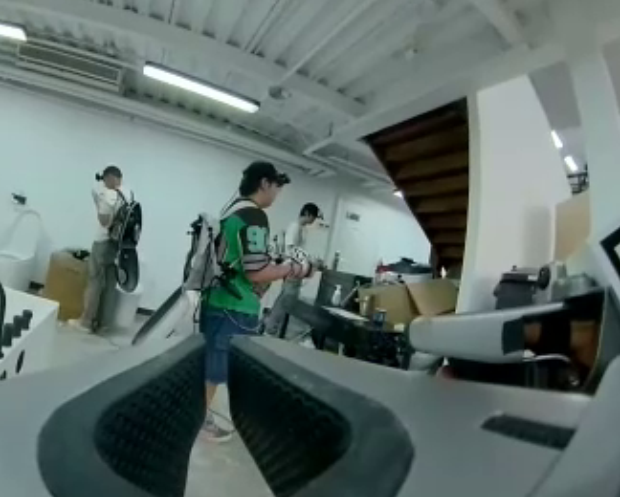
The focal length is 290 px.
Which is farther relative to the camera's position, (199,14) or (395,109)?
(395,109)

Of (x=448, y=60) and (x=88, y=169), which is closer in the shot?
(x=448, y=60)

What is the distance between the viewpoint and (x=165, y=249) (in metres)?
3.418

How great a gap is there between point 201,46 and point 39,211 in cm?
278.3

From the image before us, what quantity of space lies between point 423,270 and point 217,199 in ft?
8.867

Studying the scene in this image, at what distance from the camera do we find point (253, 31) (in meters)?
1.922

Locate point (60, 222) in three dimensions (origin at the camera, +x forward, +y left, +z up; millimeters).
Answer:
(2623, 2960, 213)

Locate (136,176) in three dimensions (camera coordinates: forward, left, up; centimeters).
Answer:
(313.3, 216.8, 88.6)

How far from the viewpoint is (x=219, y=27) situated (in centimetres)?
186.4

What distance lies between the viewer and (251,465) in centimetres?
146.0

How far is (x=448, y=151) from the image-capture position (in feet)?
10.319

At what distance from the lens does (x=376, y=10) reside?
163.0cm

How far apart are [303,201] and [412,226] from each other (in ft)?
8.203

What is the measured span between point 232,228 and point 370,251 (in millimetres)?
4224

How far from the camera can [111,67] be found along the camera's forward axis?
6.960 feet

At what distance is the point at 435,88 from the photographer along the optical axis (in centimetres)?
212.0

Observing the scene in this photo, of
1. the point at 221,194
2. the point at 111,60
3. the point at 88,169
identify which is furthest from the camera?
the point at 221,194

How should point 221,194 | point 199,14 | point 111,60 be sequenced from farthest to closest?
point 221,194 > point 111,60 > point 199,14

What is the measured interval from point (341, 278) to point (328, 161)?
172.2cm

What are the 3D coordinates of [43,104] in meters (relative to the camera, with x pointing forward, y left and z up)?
(2.296, 3.268, 1.776)

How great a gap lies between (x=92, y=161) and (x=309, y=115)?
2797mm

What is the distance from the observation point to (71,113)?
2542 millimetres
